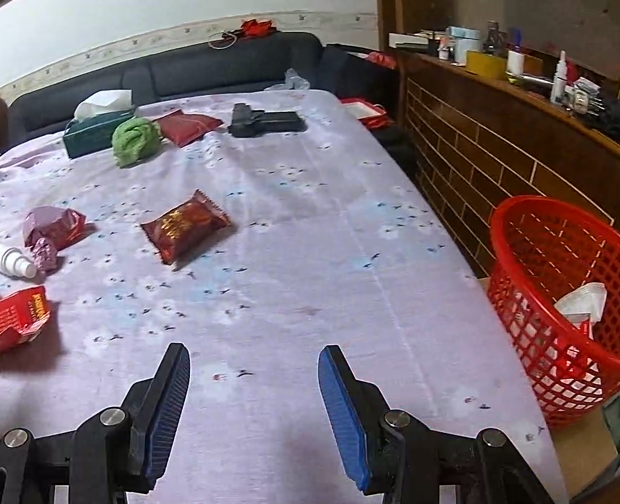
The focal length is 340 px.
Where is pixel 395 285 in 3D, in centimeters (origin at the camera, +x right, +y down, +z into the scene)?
(6.2, 2.3, 23.8)

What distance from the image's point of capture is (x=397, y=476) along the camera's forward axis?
0.06 metres

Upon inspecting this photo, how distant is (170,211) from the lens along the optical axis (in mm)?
264

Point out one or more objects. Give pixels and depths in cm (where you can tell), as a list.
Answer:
- red pouch [189,126]: 50.0 cm
- dark red snack packet [185,226]: 25.8 cm
- green cloth [135,138]: 41.6 cm
- wooden counter [534,144]
- green tissue box [94,133]: 47.7 cm
- red basket [578,292]

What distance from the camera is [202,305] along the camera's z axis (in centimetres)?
22.4

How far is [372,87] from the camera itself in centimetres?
124.1

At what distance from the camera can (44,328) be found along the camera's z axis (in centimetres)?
19.6

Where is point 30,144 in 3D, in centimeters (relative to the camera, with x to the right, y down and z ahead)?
(-71.1, -29.8, 62.3)

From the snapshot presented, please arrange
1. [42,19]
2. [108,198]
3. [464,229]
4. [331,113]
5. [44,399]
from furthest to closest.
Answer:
[42,19]
[464,229]
[331,113]
[108,198]
[44,399]

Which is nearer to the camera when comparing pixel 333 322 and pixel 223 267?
pixel 333 322

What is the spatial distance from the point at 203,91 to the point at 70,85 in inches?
29.95

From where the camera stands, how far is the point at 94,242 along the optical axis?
0.931ft

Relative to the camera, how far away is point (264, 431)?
0.509 ft

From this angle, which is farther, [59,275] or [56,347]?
[59,275]

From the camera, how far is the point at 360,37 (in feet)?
5.06

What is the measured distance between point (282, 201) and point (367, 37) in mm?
1683

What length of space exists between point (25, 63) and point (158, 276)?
2166 mm

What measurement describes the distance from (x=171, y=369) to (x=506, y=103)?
2.478 feet
